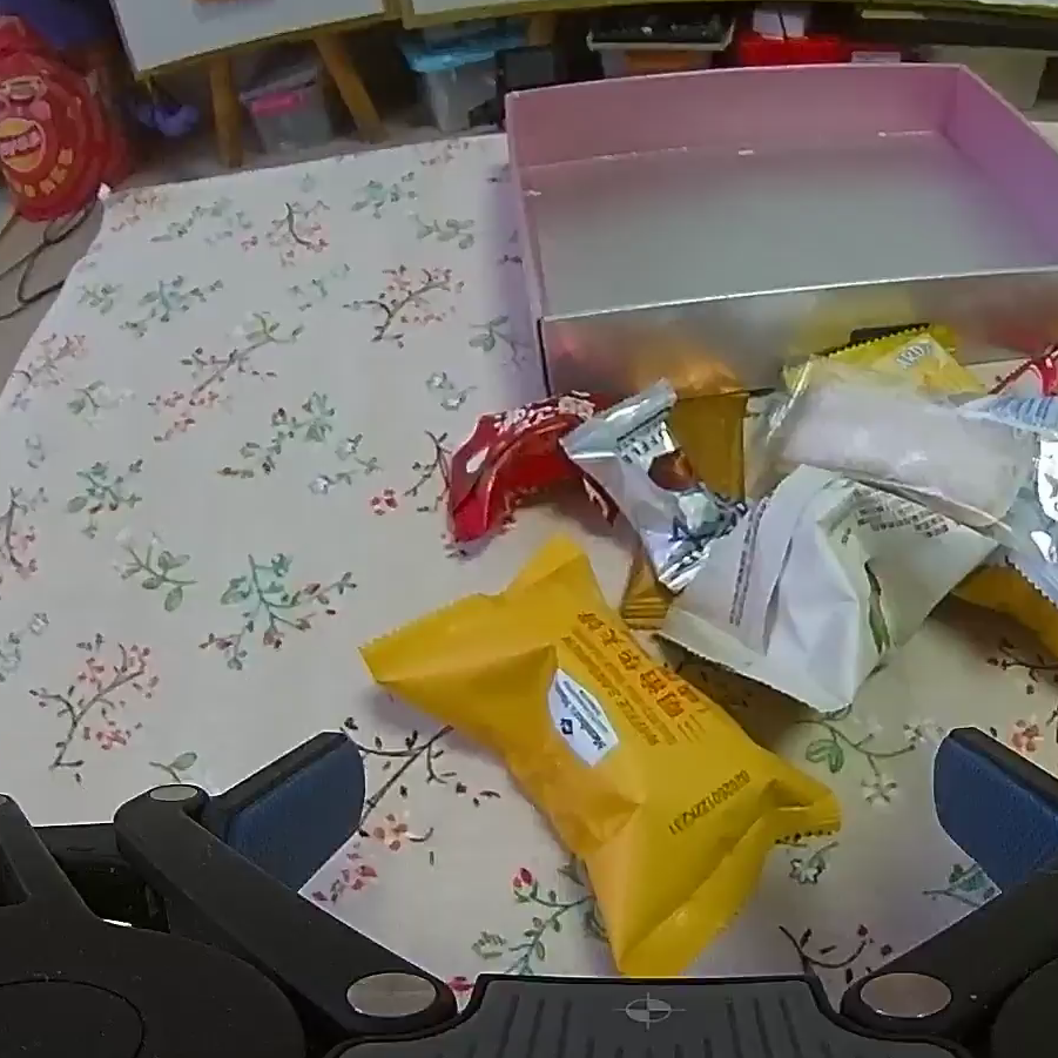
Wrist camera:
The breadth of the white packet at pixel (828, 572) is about 0.062 meters.
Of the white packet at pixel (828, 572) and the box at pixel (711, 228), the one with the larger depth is the box.
